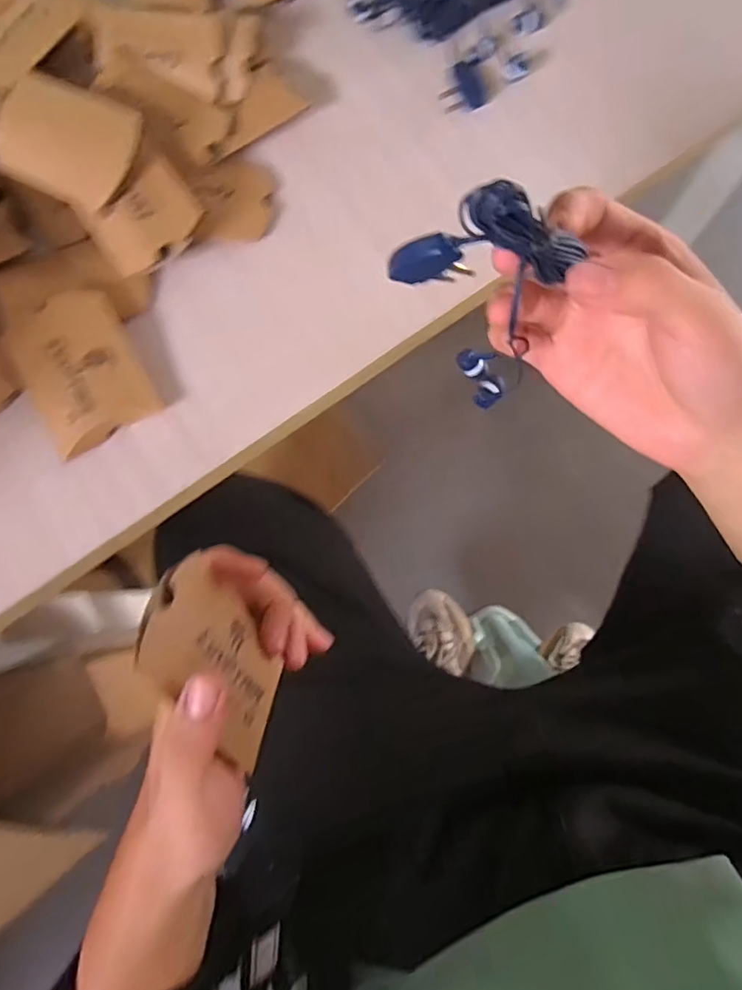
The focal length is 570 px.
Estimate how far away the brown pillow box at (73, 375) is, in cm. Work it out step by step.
Opposite edges: (47, 300), (114, 434)
Actual size ~ 8.4 cm
Apparent size = sqrt((114 - 47)**2 + (434 - 300)**2) = 150 px
Depth = focal length * actual size / apparent size = 570 * 8.4 / 150 = 31.9 cm
